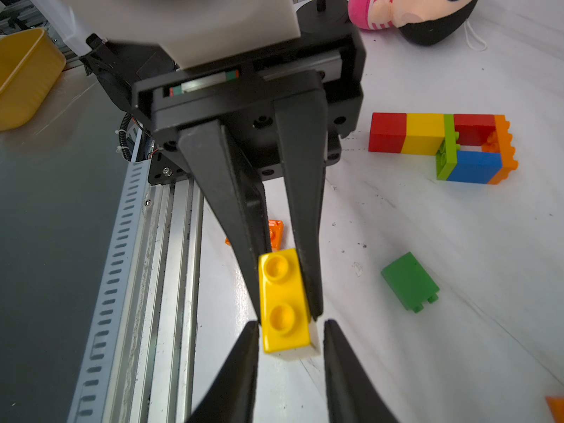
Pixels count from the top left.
Is it pixel (538,103) or pixel (14,320) that's farther from the camera?
A. pixel (14,320) B. pixel (538,103)
A
Report the depth value at pixel (434,254).
A. 13.1 cm B. 23.2 cm C. 41.1 cm
B
I'd like the distance from the camera to pixel (85,372).
A. 27.0 cm B. 44.3 cm
A
distance from camera to pixel (20,239)?
A. 20.4 cm B. 11.0 cm C. 70.7 cm D. 38.0 cm
D
Report the depth value at pixel (380,374).
A. 20.5 cm B. 11.4 cm
A
Work out how far pixel (60,228) is from the camera's viewpoint.
A. 36.9 cm B. 18.8 cm
A
